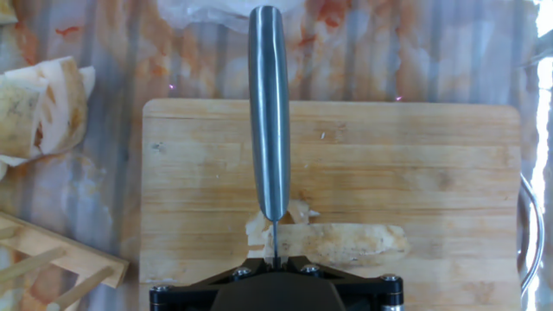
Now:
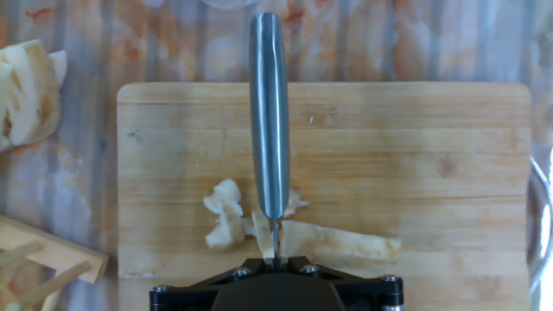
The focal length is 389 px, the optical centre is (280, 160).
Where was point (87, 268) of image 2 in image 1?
[110, 273]
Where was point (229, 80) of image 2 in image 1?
[245, 98]
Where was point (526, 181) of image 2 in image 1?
[517, 195]
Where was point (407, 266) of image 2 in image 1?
[409, 272]
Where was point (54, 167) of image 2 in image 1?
[78, 176]
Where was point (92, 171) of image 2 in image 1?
[115, 180]
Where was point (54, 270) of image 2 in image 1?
[77, 275]
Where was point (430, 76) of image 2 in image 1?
[430, 98]
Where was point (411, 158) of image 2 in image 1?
[413, 172]
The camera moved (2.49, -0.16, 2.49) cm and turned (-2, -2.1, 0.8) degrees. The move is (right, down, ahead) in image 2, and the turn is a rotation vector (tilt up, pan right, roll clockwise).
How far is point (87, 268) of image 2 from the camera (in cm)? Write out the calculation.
Match in image 1: (110, 273)
Lens distortion: small
Corrected for the turn = (110, 273) rotated by (2, 2.1, -0.8) degrees = (130, 259)
Shift in x = 130 − 87 = 43 px
Pixels from centre = 130 − 280 = -150 px
Depth = (focal length × move right − pixels from centre × move ahead) / shift = (389 × 2.49 − (-150) × 2.49) / 43 = (968.61 − (-373.5)) / 43 = 1342.11 / 43 = 31.2 cm
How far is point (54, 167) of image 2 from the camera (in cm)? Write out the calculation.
Match in image 1: (78, 176)
Lens distortion: small
Corrected for the turn = (78, 176) rotated by (2, 2.1, -0.8) degrees = (96, 165)
Shift in x = 96 − 54 = 42 px
Pixels from centre = 96 − 280 = -184 px
Depth = (focal length × move right − pixels from centre × move ahead) / shift = (389 × 2.49 − (-184) × 2.49) / 42 = (968.61 − (-458.16)) / 42 = 1426.77 / 42 = 34.0 cm
